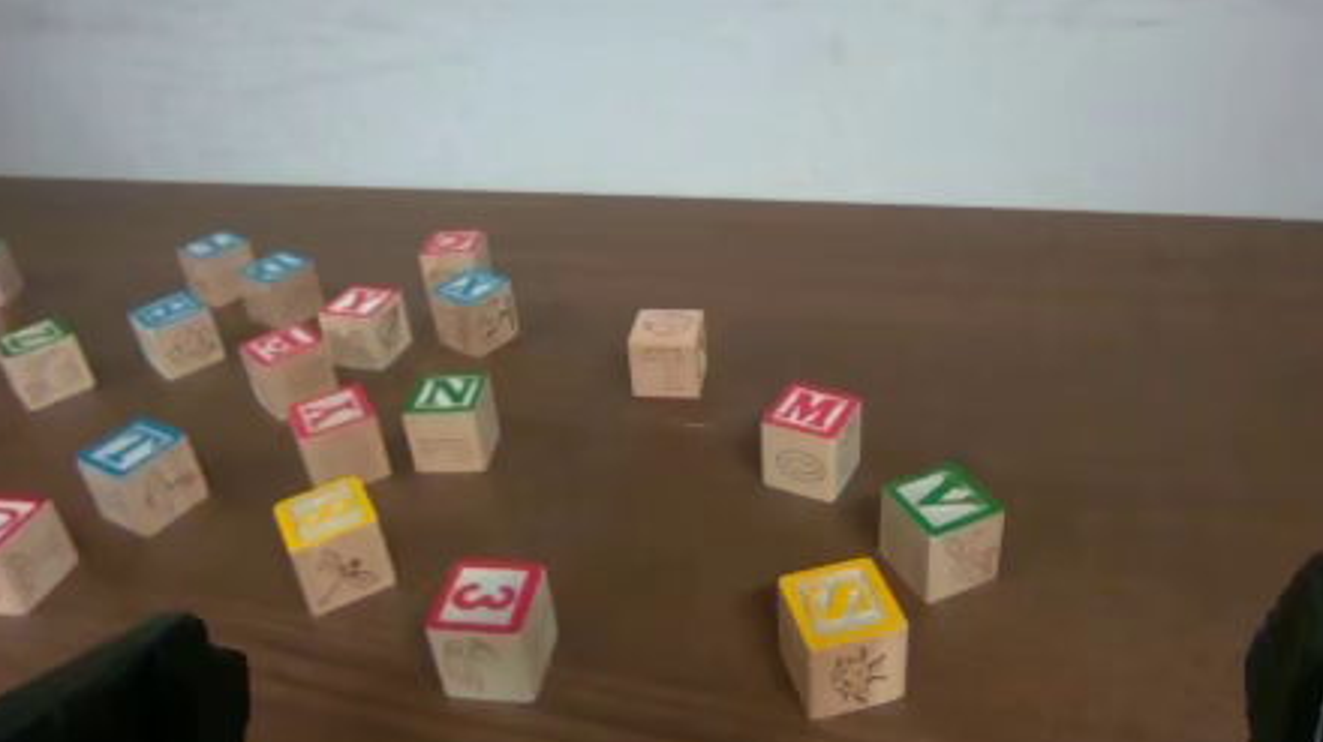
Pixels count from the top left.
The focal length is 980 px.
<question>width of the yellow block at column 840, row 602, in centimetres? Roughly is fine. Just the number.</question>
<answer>3</answer>
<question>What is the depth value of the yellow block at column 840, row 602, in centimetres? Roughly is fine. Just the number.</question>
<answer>29</answer>
